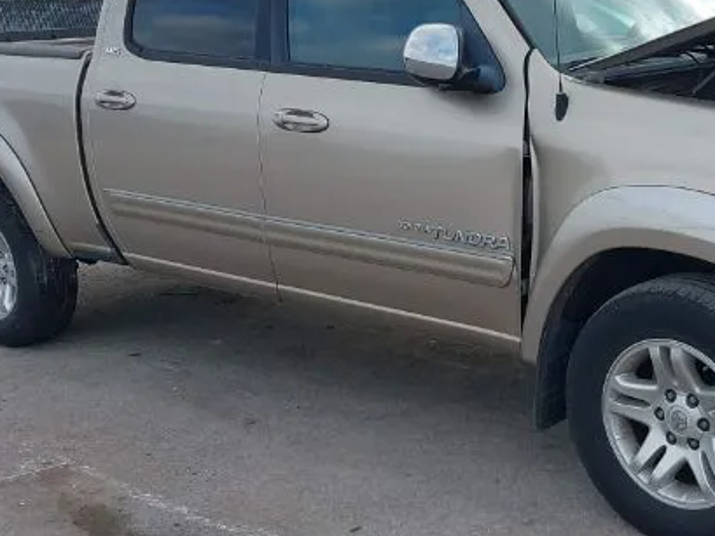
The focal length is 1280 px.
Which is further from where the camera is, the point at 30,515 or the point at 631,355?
the point at 30,515

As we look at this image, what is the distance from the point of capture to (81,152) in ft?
17.9

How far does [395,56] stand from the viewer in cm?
432

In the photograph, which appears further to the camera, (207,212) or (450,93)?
(207,212)

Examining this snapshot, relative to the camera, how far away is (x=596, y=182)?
374cm

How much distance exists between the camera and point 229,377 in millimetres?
5593

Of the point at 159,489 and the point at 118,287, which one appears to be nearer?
the point at 159,489

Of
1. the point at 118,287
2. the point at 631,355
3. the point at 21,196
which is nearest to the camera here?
the point at 631,355

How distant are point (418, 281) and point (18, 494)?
5.07 feet

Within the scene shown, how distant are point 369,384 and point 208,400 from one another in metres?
0.66

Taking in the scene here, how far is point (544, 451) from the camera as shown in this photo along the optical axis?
4563mm

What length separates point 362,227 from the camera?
14.5 feet

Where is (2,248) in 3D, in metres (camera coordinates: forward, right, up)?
(6.13, -1.62, 0.09)

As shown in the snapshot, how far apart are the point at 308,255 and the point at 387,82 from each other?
733 mm

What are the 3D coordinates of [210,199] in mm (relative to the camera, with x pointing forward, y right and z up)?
(4940, -549, 258)

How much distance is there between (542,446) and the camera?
461cm

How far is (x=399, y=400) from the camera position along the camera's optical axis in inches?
203

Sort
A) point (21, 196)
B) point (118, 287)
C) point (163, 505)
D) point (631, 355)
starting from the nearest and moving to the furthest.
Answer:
point (631, 355), point (163, 505), point (21, 196), point (118, 287)

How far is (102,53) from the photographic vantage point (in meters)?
5.40

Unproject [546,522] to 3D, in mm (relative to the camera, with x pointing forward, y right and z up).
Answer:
(3987, 592, -802)

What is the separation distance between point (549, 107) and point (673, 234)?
613mm

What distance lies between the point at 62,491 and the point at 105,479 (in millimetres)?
153

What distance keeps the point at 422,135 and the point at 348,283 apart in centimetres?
70
